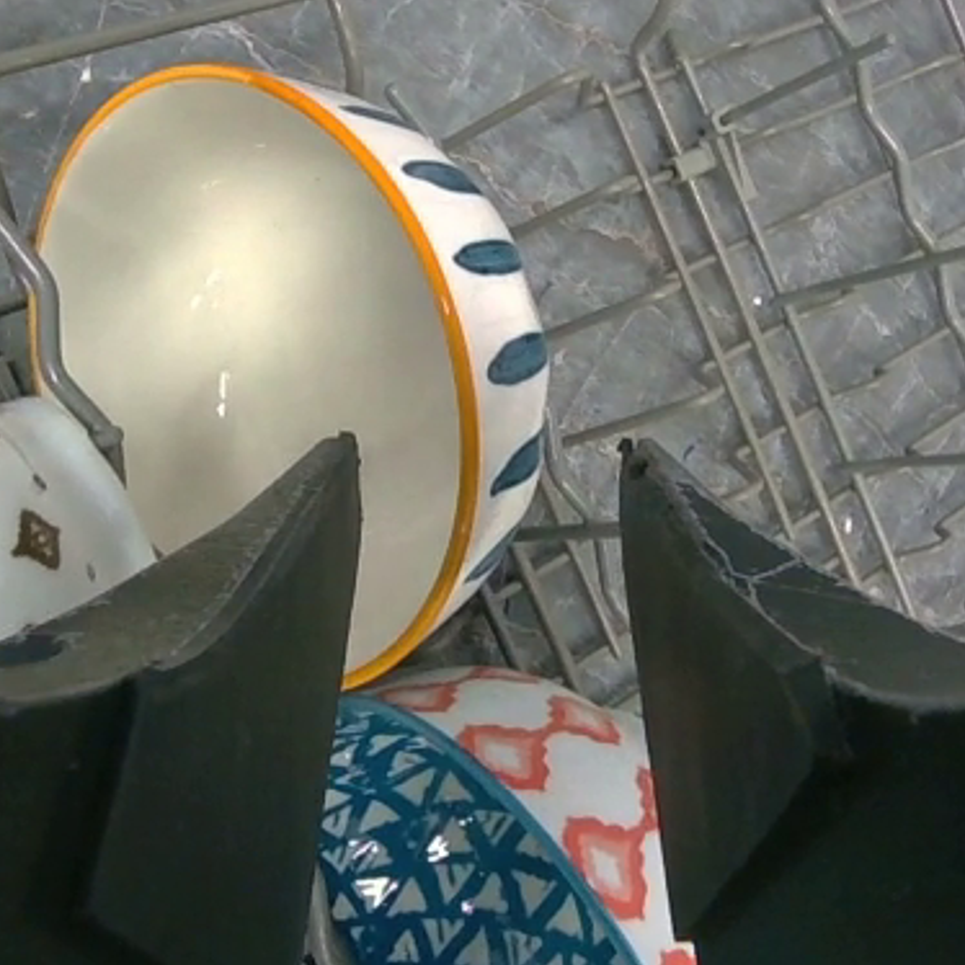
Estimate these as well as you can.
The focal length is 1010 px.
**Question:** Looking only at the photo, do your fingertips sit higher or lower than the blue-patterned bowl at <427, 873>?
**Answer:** Higher

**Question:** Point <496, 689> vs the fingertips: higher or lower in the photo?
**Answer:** Lower

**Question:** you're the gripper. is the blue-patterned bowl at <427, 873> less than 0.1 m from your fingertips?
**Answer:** Yes

